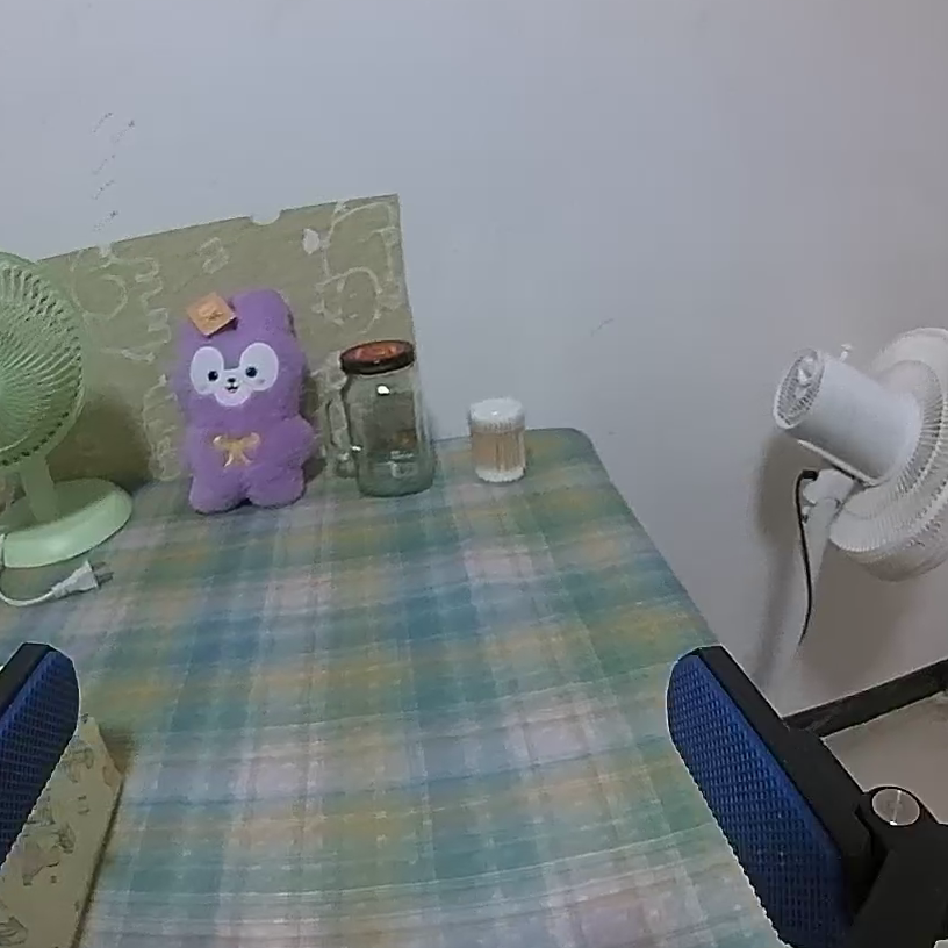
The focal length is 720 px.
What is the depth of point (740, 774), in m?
0.081
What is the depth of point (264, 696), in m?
0.458
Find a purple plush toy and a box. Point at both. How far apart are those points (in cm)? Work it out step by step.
Purple plush toy: pixel (237, 379), depth ≈ 69.6 cm
Box: pixel (24, 929), depth ≈ 25.2 cm
Difference in the image plane ≈ 29.6 cm
Depth difference = 69.6 − 25.2 = 44.4 cm
Distance = √(difference in the image plane² + depth difference²) = √(29.6² + 44.4²) = 53.4 cm
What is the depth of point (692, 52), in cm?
64.6
